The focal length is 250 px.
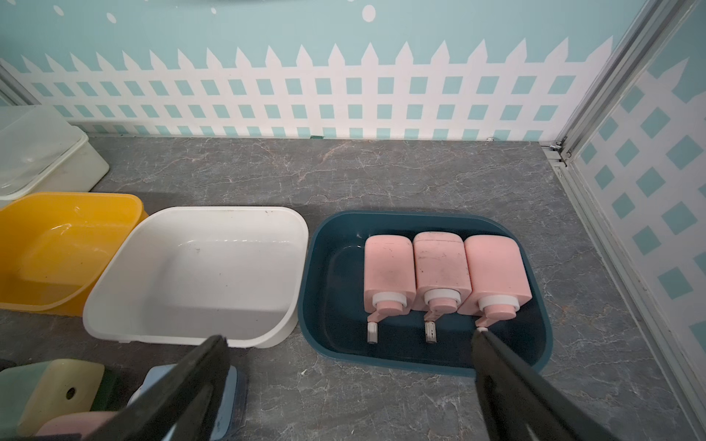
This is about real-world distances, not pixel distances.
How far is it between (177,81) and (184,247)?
346mm

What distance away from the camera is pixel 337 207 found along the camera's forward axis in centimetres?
41.8

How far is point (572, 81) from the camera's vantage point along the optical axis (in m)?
0.423

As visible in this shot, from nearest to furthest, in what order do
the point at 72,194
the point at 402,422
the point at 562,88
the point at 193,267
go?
the point at 402,422
the point at 193,267
the point at 72,194
the point at 562,88

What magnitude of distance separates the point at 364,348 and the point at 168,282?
11.54 inches

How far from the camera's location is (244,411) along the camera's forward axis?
0.861 ft

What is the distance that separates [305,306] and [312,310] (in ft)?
0.081

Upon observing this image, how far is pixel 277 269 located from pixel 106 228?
321 mm

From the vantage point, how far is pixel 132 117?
0.599 m

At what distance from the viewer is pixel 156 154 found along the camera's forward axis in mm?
543

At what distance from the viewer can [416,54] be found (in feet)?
1.391

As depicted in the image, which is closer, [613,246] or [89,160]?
[613,246]

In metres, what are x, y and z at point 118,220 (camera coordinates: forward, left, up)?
(0.418, 0.388, -0.012)

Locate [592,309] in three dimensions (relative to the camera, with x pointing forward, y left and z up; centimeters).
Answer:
(29.7, -29.6, -10.8)

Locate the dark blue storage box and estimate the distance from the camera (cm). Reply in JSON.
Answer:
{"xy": [401, 217], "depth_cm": 32.1}

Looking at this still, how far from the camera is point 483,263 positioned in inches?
10.10

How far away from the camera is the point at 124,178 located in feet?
1.648
